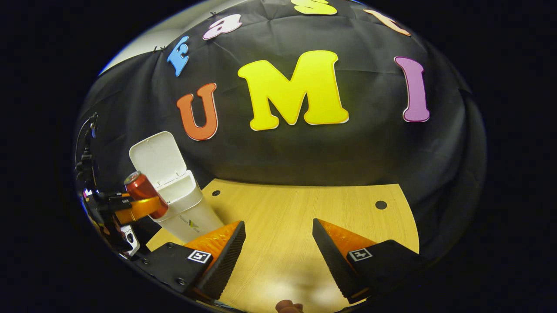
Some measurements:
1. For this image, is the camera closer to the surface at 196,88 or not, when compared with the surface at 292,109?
No.
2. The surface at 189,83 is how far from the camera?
20.8 in.
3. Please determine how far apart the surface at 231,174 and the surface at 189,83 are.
25.4 in.
